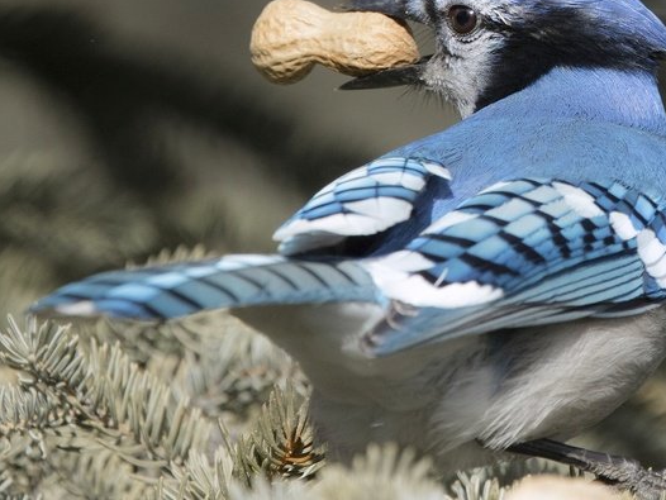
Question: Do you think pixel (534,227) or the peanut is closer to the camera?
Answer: Pixel (534,227).

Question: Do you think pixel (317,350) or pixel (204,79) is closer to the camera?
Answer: Pixel (317,350).

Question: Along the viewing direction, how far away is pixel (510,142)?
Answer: 41.0 centimeters.

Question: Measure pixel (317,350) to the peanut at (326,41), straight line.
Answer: 11.7 centimeters.

